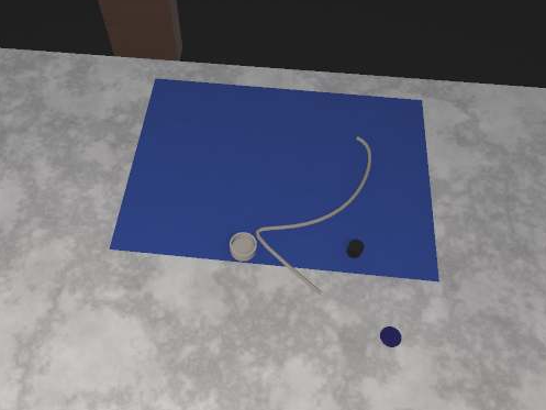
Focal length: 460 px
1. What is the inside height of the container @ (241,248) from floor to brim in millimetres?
11 mm.
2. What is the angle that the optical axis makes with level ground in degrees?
57 degrees.
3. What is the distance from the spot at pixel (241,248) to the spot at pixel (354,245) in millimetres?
139 mm.
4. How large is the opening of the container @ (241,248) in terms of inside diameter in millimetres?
29 mm.
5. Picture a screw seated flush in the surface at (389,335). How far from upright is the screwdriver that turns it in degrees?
0 degrees.
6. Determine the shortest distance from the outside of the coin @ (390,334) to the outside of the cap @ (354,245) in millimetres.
92 mm.
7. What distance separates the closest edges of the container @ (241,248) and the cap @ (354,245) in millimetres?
113 mm.
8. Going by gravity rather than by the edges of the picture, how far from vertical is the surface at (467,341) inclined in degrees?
90 degrees.
